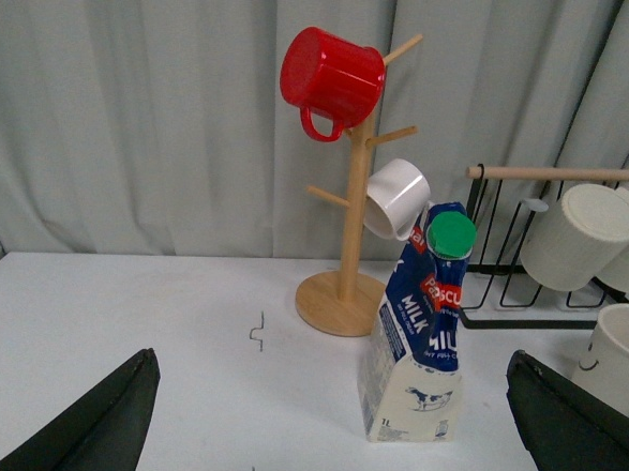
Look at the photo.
**Question:** Would you say the round green cap is less than 49 centimetres from the gripper's fingertips? Write 1 for yes and 0 for no.
**Answer:** 1

